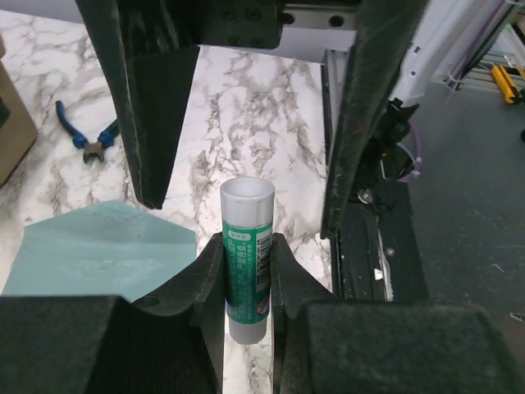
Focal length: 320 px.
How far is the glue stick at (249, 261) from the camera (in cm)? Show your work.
True span ≈ 1.4 cm
Opposite edges: (226, 261), (269, 261)
Span in pixels = 269 − 226 = 43 px
Distance = focal length × true span / span in pixels = 320 × 1.4 / 43 = 10.4 cm
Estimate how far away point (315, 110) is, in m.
0.628
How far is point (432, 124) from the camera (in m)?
0.652
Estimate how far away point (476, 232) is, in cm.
52.2
